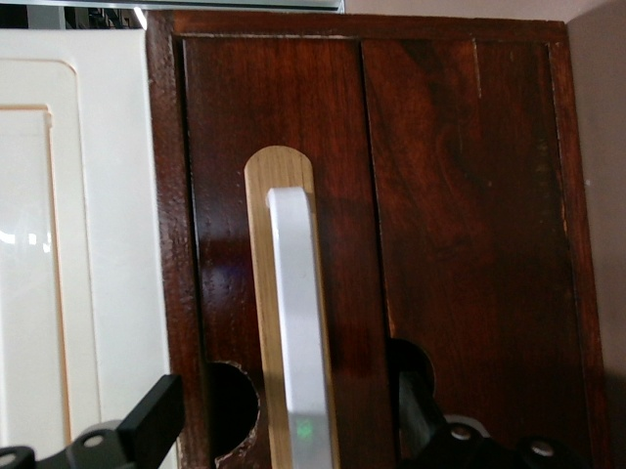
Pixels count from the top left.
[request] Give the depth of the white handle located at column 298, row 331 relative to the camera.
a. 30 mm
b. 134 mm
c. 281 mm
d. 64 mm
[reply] b.
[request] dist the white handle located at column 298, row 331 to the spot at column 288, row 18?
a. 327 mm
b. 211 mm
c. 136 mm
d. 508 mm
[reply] c.
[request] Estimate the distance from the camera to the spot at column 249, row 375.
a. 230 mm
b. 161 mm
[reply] b.
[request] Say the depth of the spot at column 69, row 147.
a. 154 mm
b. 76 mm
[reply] a.
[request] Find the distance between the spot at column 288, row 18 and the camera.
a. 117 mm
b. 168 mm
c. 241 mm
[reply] b.
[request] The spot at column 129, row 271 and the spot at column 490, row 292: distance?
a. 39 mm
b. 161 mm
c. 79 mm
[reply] b.
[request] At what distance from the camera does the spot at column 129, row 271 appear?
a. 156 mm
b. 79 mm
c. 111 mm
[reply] a.
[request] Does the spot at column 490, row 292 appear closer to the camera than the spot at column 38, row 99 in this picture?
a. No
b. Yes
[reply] a.
